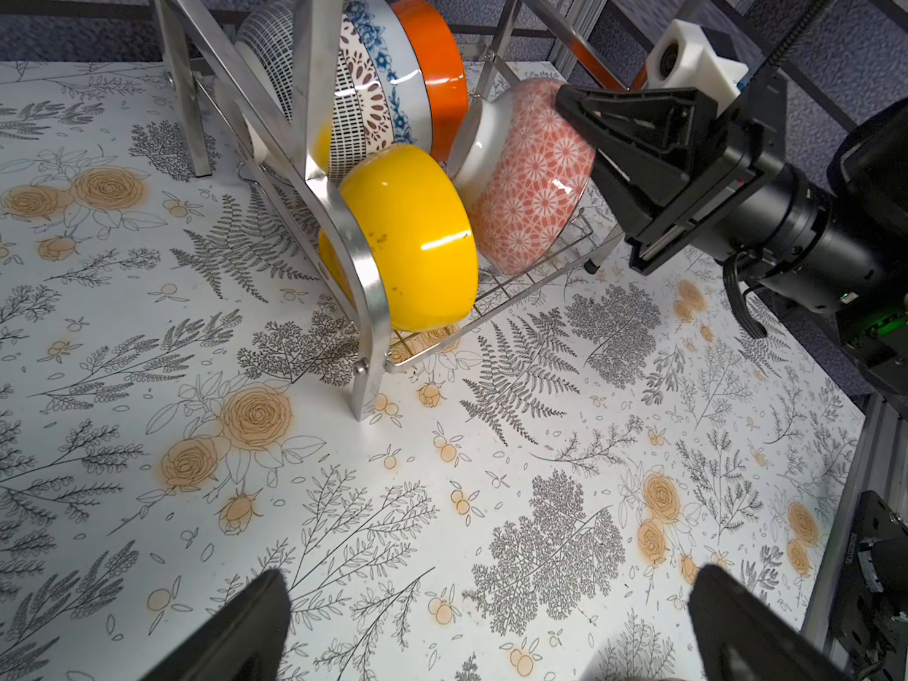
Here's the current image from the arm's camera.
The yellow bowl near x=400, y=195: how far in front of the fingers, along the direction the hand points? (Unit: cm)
In the pointing direction, the distance still to close between the jaws and the yellow bowl near x=400, y=195 is 17 cm.
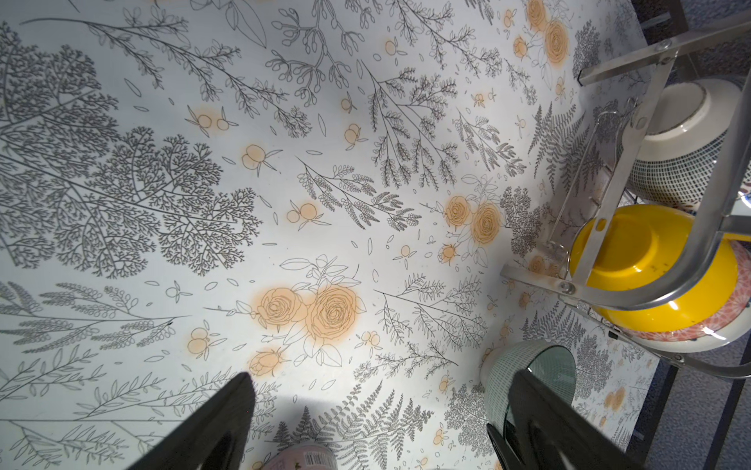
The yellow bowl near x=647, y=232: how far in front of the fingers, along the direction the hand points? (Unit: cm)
In the pointing direction, the distance still to close between the jaws and the yellow bowl near x=647, y=232 is 13 cm.
